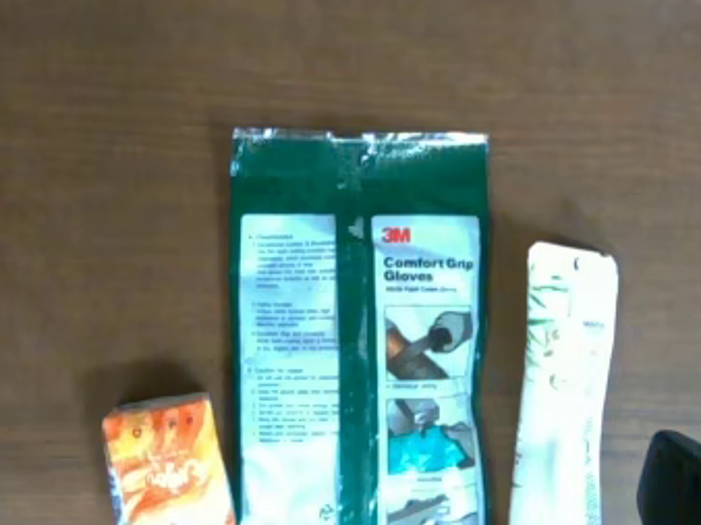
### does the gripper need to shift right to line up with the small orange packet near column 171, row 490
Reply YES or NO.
NO

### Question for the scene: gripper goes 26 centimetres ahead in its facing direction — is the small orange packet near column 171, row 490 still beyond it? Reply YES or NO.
NO

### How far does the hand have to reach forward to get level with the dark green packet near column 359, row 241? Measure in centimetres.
25.2 centimetres in the pointing direction.

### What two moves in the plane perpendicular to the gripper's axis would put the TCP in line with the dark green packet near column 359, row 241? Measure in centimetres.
It's 2.5 centimetres to the right and 8.9 centimetres down in the gripper's frame.

